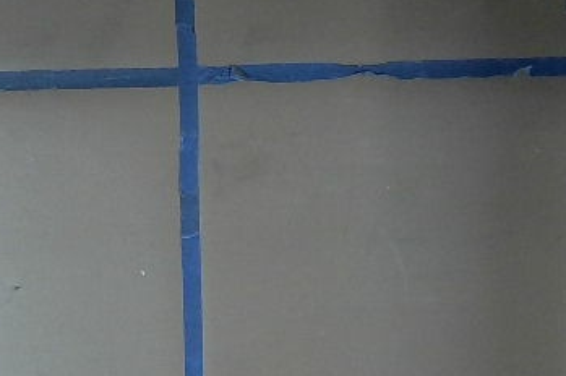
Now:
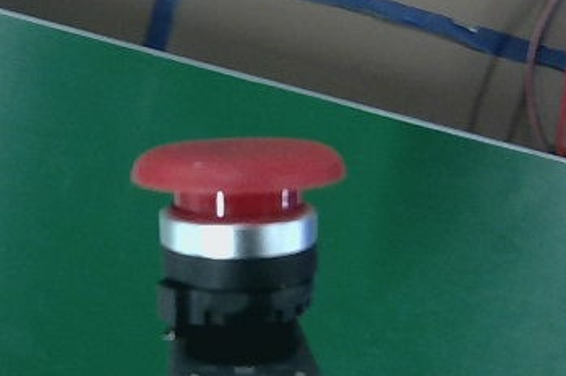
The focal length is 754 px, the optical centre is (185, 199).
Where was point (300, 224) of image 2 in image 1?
out of view
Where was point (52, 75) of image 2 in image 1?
out of view
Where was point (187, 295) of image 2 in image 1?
moved
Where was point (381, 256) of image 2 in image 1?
out of view
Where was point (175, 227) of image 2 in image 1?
out of view
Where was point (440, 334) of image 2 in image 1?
out of view
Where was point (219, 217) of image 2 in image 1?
out of view
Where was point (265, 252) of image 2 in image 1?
out of view
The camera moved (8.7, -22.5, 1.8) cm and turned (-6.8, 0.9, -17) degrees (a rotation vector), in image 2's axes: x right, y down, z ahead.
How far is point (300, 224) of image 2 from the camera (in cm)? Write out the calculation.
Match in image 1: out of view, so can't triangulate
Estimated depth: about 13.8 cm
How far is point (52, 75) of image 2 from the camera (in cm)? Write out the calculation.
Match in image 1: out of view, so can't triangulate
Estimated depth: about 26.4 cm
